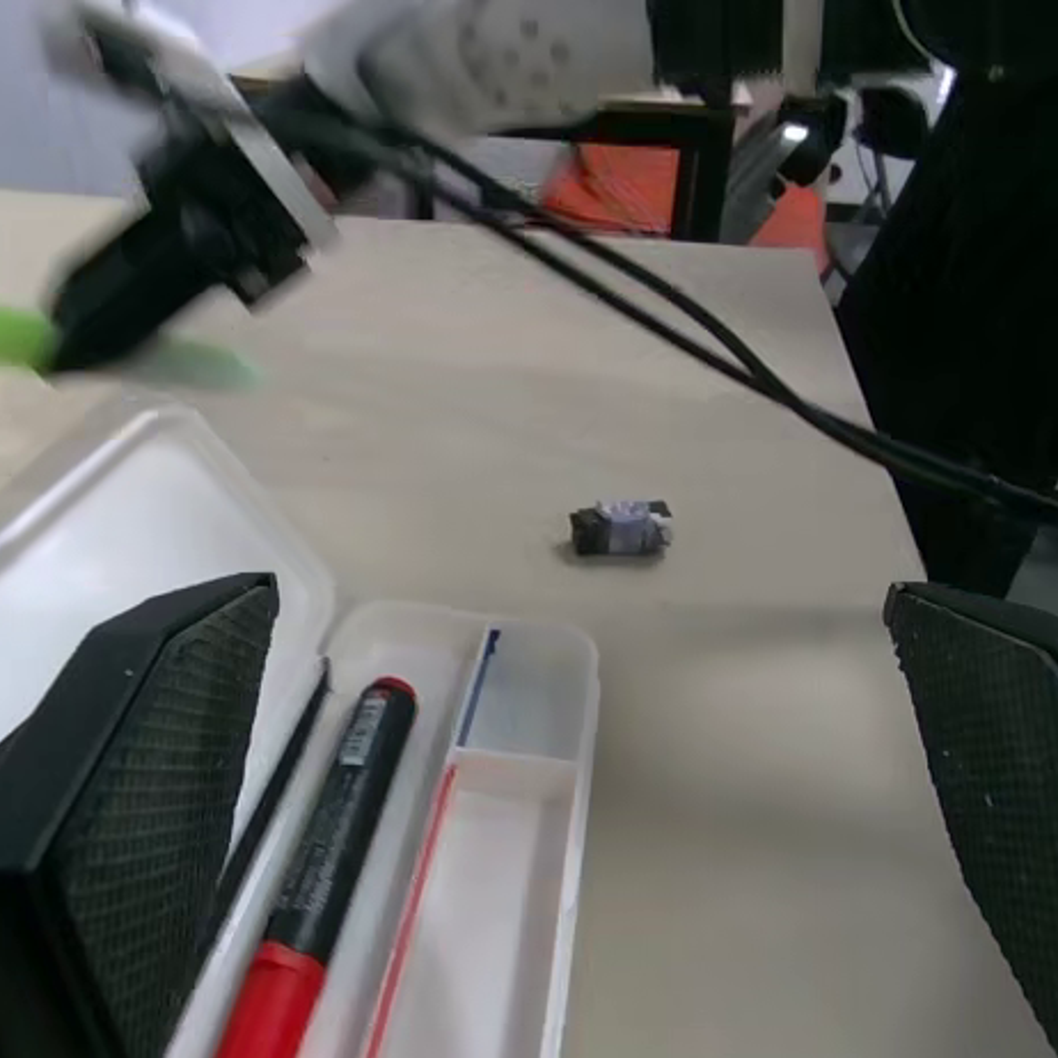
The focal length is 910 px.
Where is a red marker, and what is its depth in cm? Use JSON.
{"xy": [266, 1020], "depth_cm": 20.1}
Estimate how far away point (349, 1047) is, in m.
0.207
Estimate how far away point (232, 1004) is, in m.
0.213
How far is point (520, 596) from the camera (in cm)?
34.1
